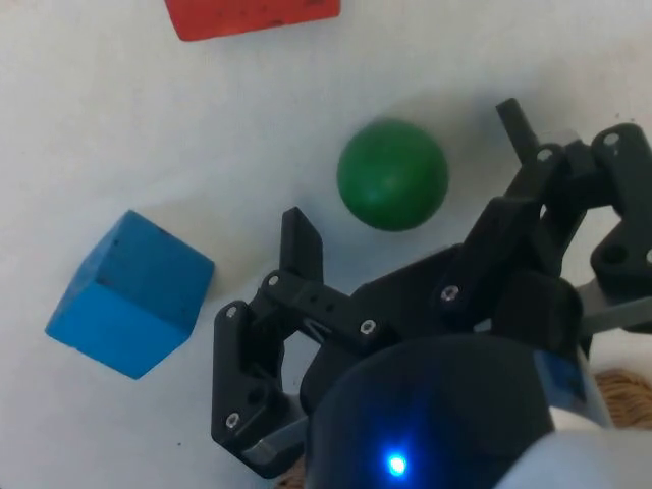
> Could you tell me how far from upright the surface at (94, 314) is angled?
89 degrees
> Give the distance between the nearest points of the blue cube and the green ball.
0.094 m
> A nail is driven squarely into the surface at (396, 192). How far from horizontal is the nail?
72 degrees
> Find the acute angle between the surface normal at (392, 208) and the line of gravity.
4 degrees
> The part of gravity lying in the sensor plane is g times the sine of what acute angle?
41 degrees
